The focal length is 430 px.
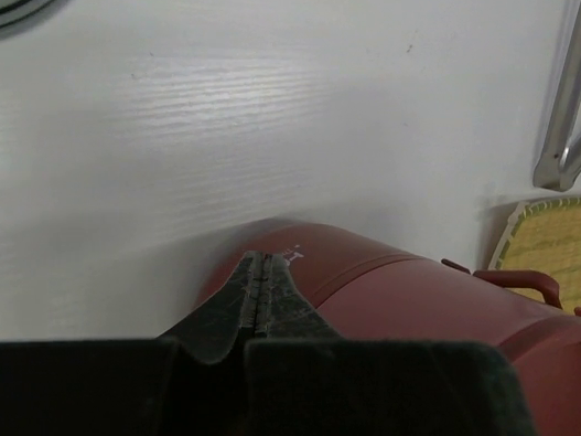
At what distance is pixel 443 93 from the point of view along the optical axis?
1.026 ft

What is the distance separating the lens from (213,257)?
0.807ft

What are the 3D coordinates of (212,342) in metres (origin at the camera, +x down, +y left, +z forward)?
(0.021, 0.013, 0.074)

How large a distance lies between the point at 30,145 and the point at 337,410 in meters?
0.203

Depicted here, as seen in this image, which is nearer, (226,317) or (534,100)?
(226,317)

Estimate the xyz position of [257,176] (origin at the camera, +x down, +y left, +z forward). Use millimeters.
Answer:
(-24, 19, 250)

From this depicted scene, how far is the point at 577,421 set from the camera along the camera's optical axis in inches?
6.77

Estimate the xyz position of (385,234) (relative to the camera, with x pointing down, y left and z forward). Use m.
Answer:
(0.012, -0.068, 0.313)

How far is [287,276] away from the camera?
11.7cm

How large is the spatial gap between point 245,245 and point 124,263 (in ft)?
0.224

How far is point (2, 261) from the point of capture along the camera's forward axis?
0.192m

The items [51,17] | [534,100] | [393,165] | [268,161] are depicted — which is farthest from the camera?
[534,100]

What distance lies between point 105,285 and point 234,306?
0.488 feet

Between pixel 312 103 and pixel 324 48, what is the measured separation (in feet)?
0.108

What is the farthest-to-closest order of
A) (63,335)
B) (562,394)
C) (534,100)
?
(534,100) > (63,335) > (562,394)

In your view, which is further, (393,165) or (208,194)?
(393,165)

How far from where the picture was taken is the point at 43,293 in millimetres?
204

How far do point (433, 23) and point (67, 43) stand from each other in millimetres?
232

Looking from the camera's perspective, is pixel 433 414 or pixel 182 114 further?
pixel 182 114

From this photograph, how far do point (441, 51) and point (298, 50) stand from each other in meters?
0.119

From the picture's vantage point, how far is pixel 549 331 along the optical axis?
13.8cm

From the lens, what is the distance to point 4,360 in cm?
3.3

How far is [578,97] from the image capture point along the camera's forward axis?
0.363 meters
